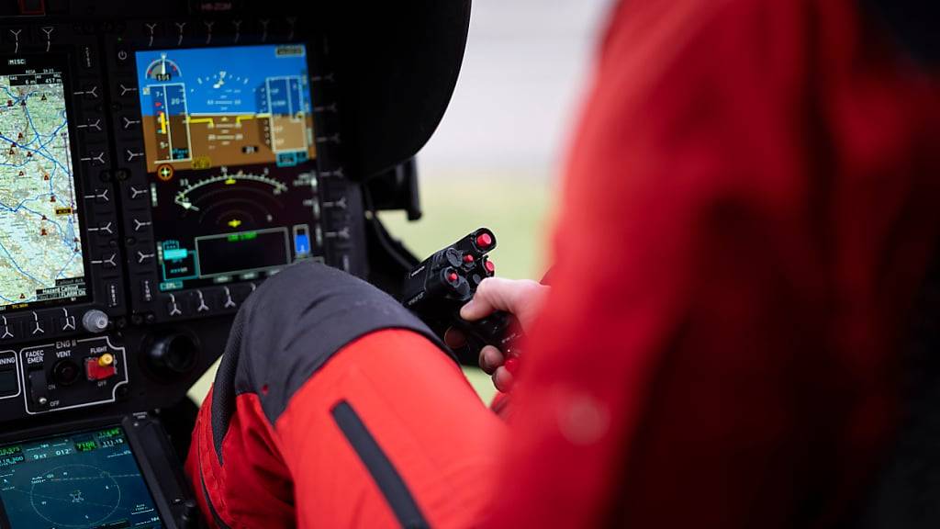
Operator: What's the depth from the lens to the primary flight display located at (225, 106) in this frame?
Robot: 1.40 m
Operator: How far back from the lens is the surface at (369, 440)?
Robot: 0.90 m
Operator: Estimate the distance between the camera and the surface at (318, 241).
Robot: 1.45 m
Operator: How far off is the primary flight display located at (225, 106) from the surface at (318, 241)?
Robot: 0.15 m
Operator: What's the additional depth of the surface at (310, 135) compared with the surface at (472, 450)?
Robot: 0.54 m
